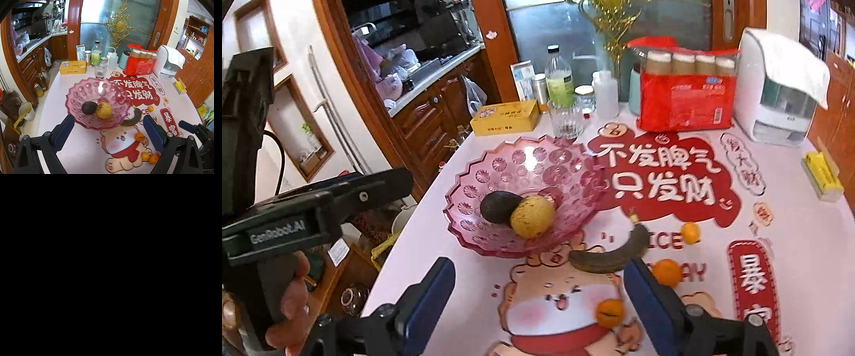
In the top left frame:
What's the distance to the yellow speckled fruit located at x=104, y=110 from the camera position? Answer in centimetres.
33.3 centimetres
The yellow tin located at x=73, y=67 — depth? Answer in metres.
0.540 metres
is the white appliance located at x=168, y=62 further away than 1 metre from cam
no
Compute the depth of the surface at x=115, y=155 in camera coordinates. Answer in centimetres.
26.2 centimetres
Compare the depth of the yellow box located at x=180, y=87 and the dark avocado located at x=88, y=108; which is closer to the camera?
the dark avocado
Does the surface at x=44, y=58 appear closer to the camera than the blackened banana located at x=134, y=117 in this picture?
no
